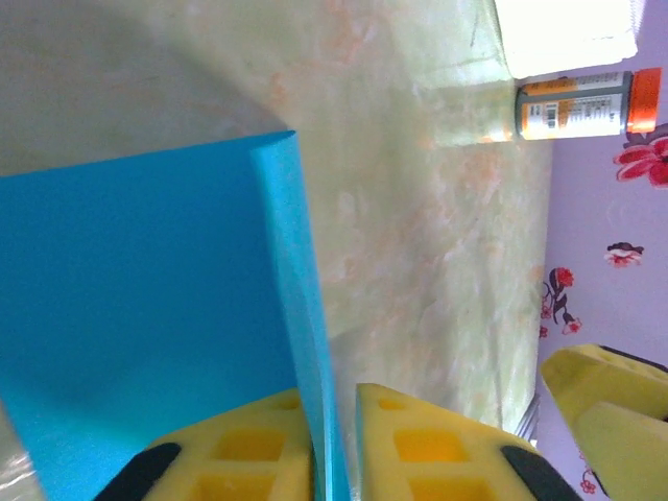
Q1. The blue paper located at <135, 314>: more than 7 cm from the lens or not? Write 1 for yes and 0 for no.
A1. 1

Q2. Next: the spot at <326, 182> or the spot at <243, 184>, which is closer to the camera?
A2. The spot at <243, 184>.

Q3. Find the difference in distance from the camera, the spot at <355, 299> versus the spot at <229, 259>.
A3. 6.6 cm.

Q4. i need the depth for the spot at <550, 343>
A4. 63.6 cm.

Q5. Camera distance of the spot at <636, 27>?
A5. 30.9 cm.

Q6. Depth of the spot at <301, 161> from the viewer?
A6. 14.8 cm.

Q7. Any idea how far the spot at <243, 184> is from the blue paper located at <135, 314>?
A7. 4.7 cm.

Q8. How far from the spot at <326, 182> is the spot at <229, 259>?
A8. 5.8 cm.

